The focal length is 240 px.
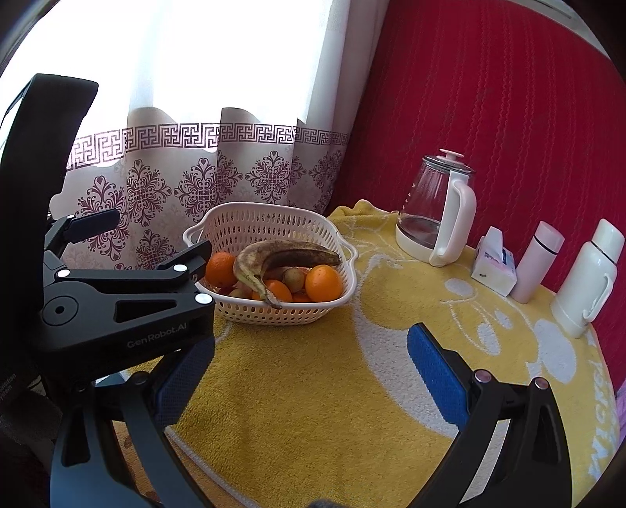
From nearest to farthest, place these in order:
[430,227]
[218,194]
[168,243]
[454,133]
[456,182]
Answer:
[456,182], [430,227], [168,243], [218,194], [454,133]

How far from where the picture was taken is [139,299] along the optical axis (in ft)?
0.247

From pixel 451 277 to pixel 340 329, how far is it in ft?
0.838

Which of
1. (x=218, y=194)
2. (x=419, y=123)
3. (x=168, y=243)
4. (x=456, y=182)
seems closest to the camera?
(x=456, y=182)

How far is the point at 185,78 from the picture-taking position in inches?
13.38

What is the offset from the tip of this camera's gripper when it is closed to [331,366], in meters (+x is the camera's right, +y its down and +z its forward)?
(0.018, 0.069, 0.085)

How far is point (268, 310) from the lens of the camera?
0.202m

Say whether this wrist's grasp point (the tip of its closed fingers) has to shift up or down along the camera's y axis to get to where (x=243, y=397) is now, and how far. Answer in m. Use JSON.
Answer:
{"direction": "down", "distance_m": 0.078}

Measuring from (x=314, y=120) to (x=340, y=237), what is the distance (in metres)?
0.556

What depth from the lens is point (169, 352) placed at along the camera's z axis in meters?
0.080

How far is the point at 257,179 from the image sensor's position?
60.8 cm

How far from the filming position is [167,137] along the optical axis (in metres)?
0.375

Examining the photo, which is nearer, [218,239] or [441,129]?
[218,239]

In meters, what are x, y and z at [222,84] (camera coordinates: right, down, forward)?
(-0.194, -0.380, 0.401)

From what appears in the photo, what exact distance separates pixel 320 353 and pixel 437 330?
15.8 cm

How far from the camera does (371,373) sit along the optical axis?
212mm

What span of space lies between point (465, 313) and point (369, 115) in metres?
0.851

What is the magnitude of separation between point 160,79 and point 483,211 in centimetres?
97.1

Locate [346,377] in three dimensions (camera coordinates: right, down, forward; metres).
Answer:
(0.033, 0.113, 0.206)

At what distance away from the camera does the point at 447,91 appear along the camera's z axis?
629mm

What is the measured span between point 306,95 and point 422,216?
515mm

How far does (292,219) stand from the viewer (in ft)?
1.062

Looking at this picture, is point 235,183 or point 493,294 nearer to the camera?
point 493,294

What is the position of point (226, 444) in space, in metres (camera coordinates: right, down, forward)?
(-0.062, 0.137, 0.128)

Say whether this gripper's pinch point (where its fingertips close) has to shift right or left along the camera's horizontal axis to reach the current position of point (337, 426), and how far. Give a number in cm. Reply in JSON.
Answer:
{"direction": "right", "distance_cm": 2.1}

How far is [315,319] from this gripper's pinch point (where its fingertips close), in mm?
113
